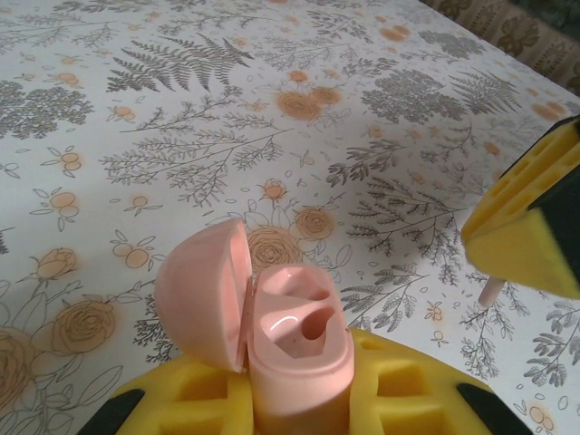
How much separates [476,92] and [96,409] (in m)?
0.513

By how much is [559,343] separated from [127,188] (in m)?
0.301

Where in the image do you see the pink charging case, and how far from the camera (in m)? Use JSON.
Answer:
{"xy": [294, 340], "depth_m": 0.074}

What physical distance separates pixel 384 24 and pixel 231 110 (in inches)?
14.70

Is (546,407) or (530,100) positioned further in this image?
(530,100)

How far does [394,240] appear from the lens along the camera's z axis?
0.836 feet

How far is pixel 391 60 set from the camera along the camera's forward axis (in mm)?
462

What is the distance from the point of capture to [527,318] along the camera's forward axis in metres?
0.238

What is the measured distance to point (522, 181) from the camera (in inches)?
5.77

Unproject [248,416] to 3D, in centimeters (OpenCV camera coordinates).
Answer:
(-0.7, 3.2, 5.6)

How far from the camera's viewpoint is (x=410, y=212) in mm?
278

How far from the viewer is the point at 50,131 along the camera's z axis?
9.49 inches

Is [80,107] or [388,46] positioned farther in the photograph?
[388,46]

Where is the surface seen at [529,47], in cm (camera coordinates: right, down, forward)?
(41.6, -30.0, 61.5)

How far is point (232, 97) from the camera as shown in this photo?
0.320 m

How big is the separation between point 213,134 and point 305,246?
122mm

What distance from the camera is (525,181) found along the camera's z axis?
14.6 centimetres

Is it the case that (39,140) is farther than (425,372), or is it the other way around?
(39,140)
